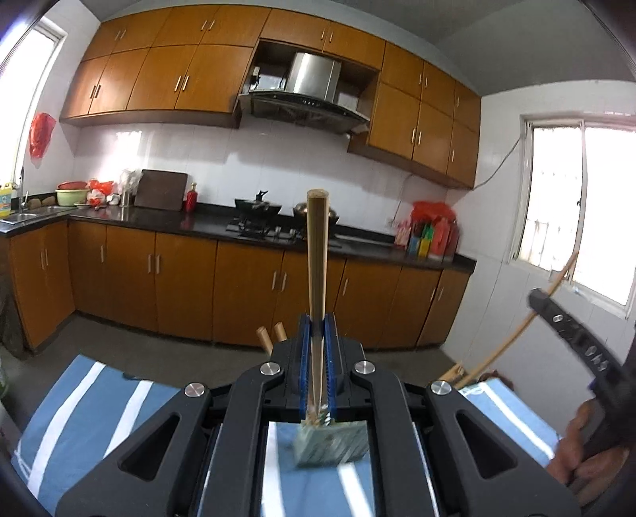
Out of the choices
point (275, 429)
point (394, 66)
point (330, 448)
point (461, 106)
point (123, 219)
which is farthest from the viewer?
point (461, 106)

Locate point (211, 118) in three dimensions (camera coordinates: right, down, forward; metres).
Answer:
(-0.721, -0.953, 1.370)

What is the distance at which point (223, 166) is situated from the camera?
167.8 centimetres

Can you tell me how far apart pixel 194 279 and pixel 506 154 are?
8.145ft

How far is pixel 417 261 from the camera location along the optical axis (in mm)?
1727

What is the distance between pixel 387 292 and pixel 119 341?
1851 mm

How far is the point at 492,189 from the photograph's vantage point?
5.337ft

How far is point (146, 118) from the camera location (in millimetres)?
1272

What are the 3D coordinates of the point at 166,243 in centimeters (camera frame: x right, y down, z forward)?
(-84.9, -8.1, 119.6)

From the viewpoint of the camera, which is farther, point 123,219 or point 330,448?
point 123,219

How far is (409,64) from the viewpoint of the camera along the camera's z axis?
4.577ft

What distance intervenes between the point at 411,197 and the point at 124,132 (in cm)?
263.8

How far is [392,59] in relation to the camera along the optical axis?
1.363 m

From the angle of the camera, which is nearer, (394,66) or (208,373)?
(208,373)

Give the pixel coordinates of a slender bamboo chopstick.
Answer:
(317, 255)

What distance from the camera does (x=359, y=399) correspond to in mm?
68

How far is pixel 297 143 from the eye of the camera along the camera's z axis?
5.794 feet

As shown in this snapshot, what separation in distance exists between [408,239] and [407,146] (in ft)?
2.711
